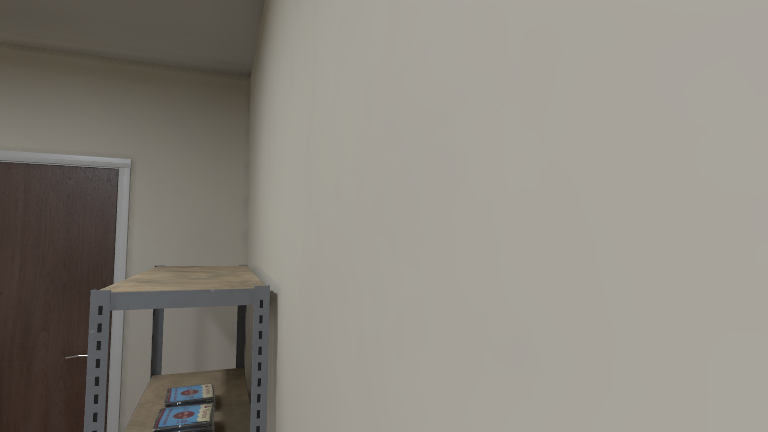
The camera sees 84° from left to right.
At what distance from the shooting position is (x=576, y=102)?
0.179 meters

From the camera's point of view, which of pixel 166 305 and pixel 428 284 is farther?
pixel 166 305

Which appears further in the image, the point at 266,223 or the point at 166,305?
the point at 266,223

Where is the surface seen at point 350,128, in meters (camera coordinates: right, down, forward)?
(-0.039, -0.102, 0.500)

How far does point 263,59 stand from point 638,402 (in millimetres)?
1821

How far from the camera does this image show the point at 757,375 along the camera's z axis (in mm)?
116

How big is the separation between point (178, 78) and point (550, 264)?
2.701 metres

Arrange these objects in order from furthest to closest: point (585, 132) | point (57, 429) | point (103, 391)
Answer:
1. point (57, 429)
2. point (103, 391)
3. point (585, 132)

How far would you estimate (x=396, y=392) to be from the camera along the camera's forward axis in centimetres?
34.8

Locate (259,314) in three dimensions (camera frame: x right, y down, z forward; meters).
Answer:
(-0.307, 0.243, 1.055)

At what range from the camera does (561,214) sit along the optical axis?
0.185 m

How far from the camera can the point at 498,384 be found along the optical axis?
223 mm

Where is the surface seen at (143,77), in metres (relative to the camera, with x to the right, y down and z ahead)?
(-1.338, -0.770, 2.382)

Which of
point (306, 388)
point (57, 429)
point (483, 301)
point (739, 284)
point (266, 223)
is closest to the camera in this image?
point (739, 284)

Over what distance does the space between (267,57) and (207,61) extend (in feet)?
3.347

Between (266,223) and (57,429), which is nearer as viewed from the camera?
(266,223)

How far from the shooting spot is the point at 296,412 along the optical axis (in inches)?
30.61

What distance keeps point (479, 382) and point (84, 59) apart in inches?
109.87

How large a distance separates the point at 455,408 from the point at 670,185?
7.22 inches

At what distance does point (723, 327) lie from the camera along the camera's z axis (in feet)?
0.408

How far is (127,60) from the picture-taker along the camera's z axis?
7.739 feet

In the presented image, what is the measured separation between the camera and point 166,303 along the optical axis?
98.7 cm

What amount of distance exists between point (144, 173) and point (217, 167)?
378mm
